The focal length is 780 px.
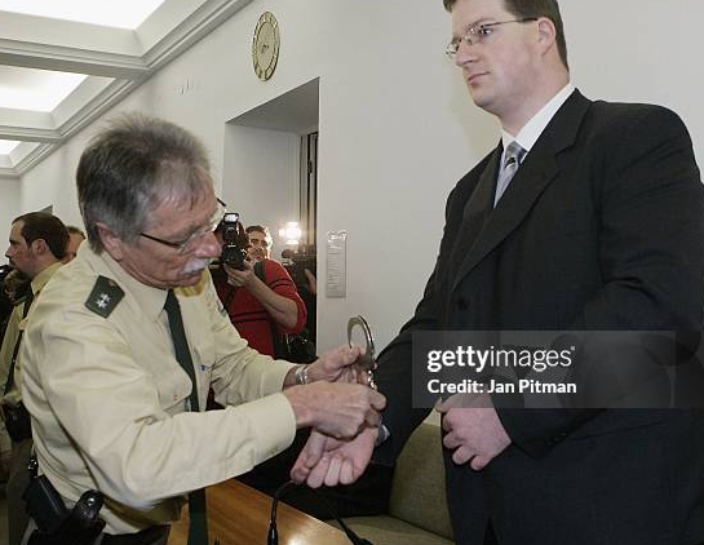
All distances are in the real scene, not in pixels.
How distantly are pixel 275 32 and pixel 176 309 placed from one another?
4.10 m

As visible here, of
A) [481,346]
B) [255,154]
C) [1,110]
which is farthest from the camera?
[1,110]

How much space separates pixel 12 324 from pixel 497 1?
9.50 ft

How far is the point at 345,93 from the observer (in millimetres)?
4509

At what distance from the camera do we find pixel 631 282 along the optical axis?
1238mm

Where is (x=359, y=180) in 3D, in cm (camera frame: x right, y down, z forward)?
(4, -52, 440)

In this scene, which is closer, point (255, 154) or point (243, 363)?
point (243, 363)

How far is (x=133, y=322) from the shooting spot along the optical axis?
1.44m

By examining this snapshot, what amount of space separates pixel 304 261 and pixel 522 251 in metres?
3.69

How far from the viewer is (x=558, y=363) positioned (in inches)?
50.4

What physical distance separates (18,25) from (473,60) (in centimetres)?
664

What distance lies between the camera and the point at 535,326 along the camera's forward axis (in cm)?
137

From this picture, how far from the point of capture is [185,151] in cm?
145

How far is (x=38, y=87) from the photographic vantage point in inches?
398

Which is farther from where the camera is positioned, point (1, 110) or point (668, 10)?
point (1, 110)

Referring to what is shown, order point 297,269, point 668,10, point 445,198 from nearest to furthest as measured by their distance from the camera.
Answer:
point 668,10 < point 445,198 < point 297,269

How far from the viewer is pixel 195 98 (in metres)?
6.68

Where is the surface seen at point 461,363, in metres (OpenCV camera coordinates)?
(0.21, 0.18, 1.51)

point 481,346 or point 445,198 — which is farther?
point 445,198

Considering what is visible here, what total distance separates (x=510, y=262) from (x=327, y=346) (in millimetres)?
3418

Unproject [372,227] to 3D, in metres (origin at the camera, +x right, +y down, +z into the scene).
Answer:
(0.11, -0.24, 4.26)

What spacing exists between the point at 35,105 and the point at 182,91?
4960mm

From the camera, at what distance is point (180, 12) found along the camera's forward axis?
6505 mm
